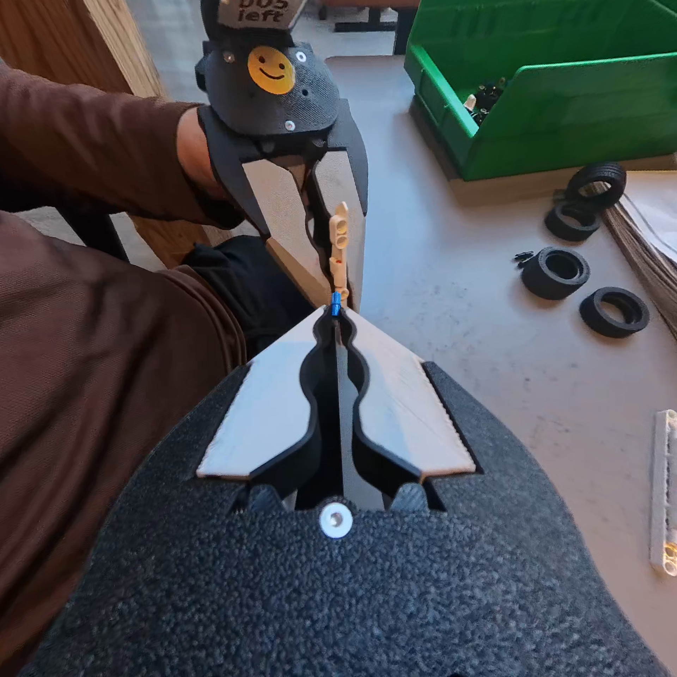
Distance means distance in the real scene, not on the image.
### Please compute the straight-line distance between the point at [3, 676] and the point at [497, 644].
My estimate is 0.282 meters.

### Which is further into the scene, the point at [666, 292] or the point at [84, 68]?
The point at [84, 68] is further.

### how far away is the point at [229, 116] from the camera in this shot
The camera is 0.147 meters from the point at [229, 116].

